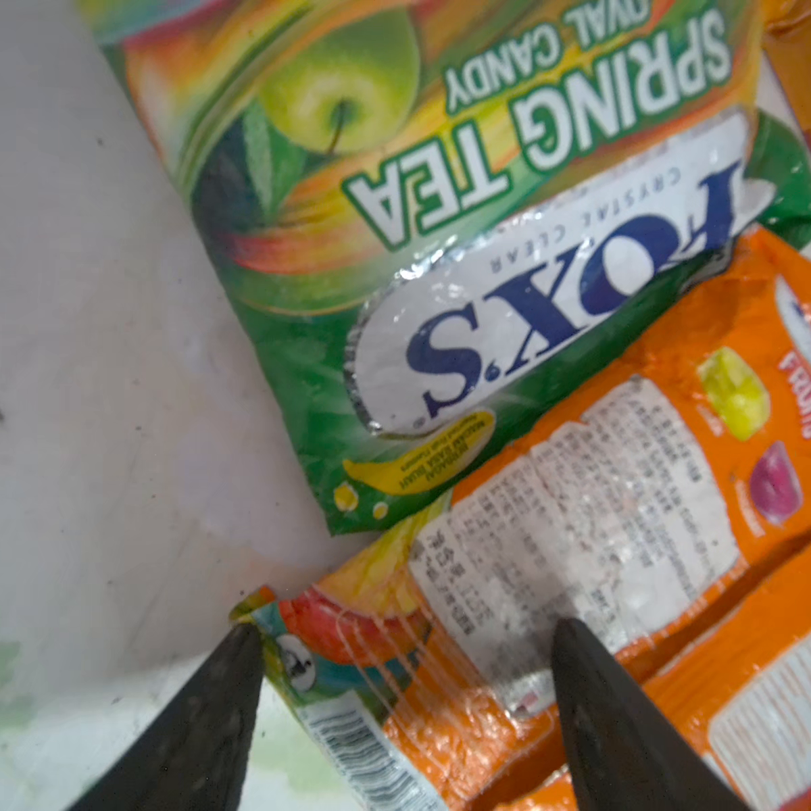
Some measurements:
Question: If the arm carries something sideways from the green packet seen at <465, 181> to the orange packet seen at <713, 449>, which direction does it move across the picture, right or left?
Answer: right

Question: In a horizontally flipped copy of this photo, which side would the green packet seen at <465, 181> be on compared with the orange packet seen at <713, 449>, right or left?
Answer: right

